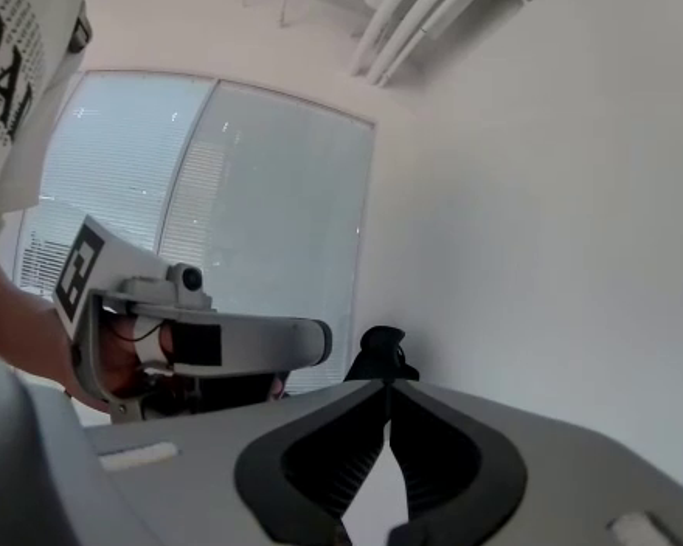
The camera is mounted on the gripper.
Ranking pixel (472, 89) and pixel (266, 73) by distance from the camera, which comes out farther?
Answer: pixel (266, 73)
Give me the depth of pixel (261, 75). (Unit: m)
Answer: approx. 1.36 meters
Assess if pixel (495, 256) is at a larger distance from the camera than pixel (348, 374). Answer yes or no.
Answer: no
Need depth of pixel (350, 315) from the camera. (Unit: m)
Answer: approx. 1.48 meters
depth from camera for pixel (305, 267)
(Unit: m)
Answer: approx. 1.42 meters
